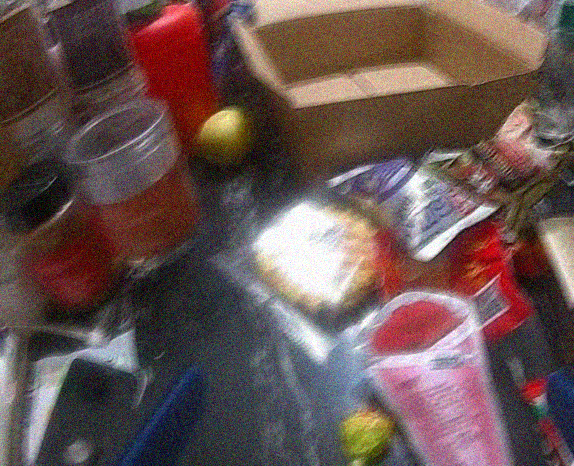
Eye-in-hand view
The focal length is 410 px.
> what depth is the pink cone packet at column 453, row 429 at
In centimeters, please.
about 17.7 cm
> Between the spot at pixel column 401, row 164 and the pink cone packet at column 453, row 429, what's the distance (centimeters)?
about 17.1 cm
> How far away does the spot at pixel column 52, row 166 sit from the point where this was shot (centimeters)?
about 26.1 cm
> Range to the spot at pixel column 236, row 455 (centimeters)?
about 21.1 cm
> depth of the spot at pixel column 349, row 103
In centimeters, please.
about 29.3 cm
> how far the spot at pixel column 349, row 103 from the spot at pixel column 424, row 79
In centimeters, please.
about 24.7 cm
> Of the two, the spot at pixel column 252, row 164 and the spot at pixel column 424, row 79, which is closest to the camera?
the spot at pixel column 252, row 164
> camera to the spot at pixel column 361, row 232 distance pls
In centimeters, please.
about 28.0 cm
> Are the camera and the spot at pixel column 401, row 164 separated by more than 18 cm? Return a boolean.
true
